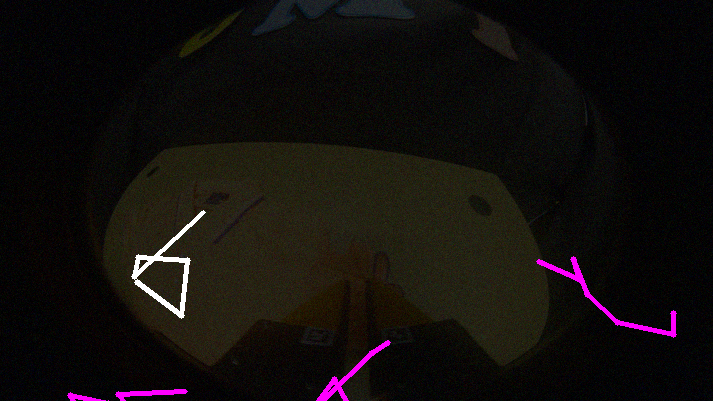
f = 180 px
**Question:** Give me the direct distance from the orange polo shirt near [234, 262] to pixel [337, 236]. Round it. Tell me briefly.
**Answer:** About 13 centimeters apart.

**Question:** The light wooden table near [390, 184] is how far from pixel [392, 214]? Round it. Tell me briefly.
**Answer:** Straight line: 8 centimeters.

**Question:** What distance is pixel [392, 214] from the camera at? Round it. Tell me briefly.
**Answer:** It's about 24 centimeters away.

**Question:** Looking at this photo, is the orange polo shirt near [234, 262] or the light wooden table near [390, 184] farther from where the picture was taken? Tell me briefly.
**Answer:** I think the light wooden table.

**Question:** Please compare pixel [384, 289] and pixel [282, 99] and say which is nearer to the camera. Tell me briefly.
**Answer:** Pixel [384, 289] is closer to the camera.

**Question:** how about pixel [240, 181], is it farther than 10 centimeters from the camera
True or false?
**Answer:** True

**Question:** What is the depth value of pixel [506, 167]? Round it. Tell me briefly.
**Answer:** About 35 centimeters from the camera.

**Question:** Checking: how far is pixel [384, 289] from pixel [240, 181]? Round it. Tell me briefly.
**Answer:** It comes to 29 centimeters.

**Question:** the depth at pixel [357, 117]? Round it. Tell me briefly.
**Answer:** 33 centimeters from the camera.

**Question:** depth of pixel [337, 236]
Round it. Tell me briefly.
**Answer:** Its depth is about 20 centimeters.

